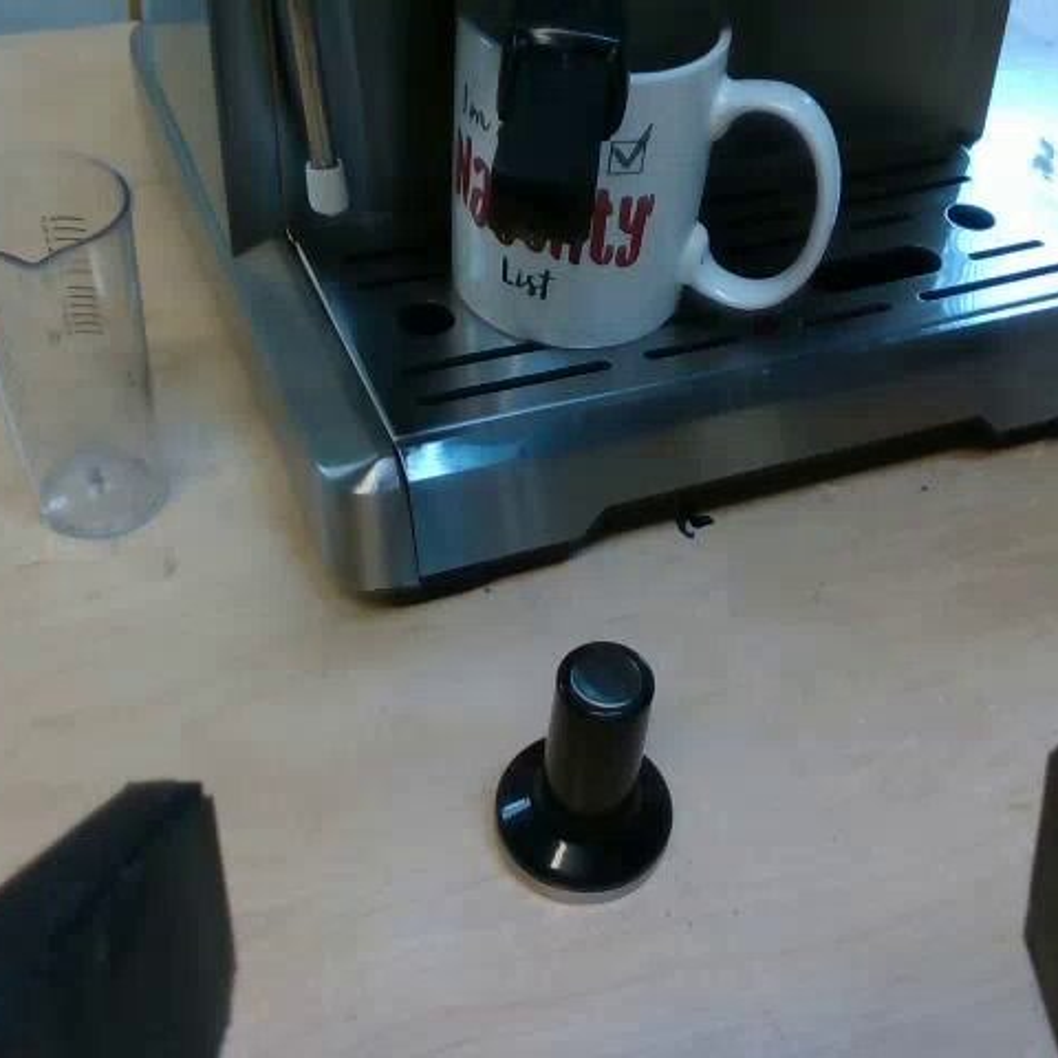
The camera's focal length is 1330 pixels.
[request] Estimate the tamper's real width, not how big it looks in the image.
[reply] 4.3 centimetres.
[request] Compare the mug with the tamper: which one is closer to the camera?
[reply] The tamper.
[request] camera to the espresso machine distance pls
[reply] 39.4 centimetres.
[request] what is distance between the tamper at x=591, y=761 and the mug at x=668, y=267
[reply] 17.2 centimetres.
